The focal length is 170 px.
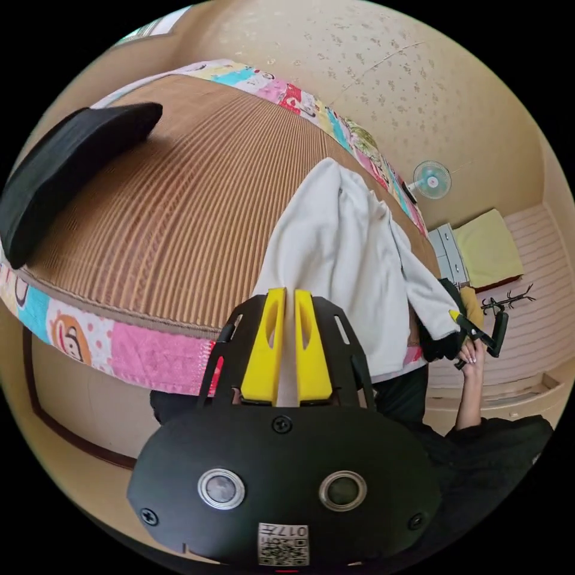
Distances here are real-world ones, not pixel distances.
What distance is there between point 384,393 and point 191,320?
0.92m

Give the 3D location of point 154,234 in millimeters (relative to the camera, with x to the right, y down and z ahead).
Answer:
(-234, -101, 219)

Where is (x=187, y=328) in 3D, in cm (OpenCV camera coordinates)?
(-15.8, 5.2, 22.5)

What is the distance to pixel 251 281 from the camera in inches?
11.57

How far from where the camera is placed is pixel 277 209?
36.5cm

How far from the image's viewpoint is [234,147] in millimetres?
344

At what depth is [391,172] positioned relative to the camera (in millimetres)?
1300

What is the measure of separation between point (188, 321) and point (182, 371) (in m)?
0.08

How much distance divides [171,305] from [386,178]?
164.9 centimetres

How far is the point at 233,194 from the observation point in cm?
31.3

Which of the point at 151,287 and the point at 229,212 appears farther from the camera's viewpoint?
the point at 229,212

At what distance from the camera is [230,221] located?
0.974 ft

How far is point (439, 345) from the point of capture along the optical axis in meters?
0.59

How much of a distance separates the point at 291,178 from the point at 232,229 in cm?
27.5

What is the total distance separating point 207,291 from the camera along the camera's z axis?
251mm

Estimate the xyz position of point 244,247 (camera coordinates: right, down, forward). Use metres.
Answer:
(-0.089, -0.088, 0.302)

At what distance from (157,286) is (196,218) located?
0.14 m

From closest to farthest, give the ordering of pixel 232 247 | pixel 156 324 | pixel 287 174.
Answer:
pixel 156 324, pixel 232 247, pixel 287 174

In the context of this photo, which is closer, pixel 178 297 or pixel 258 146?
pixel 178 297

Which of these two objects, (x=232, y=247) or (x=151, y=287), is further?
(x=232, y=247)

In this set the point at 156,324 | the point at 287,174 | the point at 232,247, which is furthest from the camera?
the point at 287,174

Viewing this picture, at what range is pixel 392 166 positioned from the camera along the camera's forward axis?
142.0cm

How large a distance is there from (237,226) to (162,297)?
0.19m
